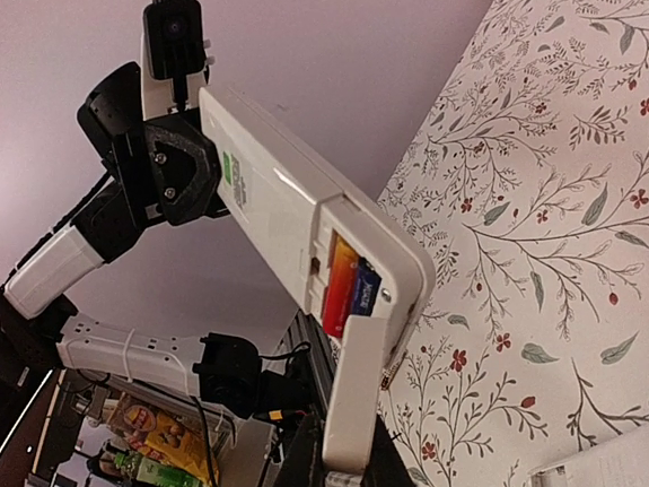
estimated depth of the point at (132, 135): 21 centimetres
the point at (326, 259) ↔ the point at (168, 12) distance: 19 centimetres
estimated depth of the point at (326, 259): 12 centimetres
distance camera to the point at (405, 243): 10 centimetres
